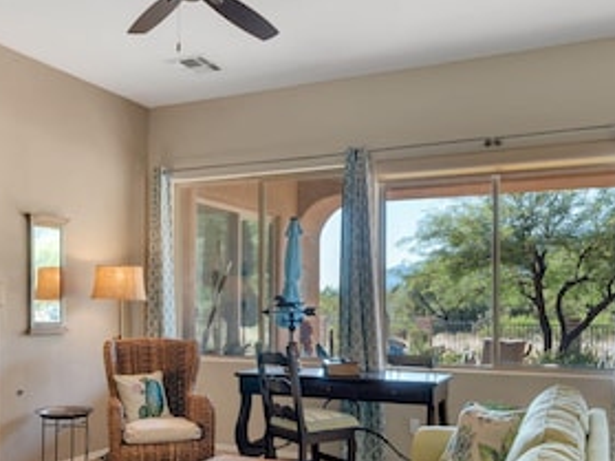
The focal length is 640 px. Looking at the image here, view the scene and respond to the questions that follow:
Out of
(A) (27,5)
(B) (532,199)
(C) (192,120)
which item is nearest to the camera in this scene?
(A) (27,5)

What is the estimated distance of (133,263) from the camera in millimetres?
5896

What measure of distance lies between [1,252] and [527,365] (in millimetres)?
3957

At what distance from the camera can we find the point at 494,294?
4.89 meters

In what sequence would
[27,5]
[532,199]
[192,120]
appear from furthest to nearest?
[192,120] > [532,199] > [27,5]

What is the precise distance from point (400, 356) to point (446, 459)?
2.16 metres

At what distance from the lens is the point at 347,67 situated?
5194mm

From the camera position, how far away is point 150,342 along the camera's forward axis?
15.4ft

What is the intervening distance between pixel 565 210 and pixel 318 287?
2.05m

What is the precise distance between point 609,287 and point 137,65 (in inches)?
153

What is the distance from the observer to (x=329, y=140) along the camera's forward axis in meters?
5.43

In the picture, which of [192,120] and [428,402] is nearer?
[428,402]

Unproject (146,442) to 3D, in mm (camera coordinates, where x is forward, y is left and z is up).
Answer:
(4025, 1055, -1392)

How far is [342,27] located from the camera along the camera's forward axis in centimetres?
446

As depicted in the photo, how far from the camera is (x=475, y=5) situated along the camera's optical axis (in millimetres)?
4165

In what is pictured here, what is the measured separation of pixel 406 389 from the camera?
166 inches

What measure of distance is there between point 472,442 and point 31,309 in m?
3.50

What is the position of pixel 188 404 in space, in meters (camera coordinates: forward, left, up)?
(4.38, 0.84, -1.24)

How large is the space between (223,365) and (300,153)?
1.98m

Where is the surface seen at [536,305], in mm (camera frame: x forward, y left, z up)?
(4759, -1708, -577)

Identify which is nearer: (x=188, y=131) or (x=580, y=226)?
(x=580, y=226)

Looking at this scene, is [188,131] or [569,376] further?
[188,131]

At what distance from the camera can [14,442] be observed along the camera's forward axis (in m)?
4.53
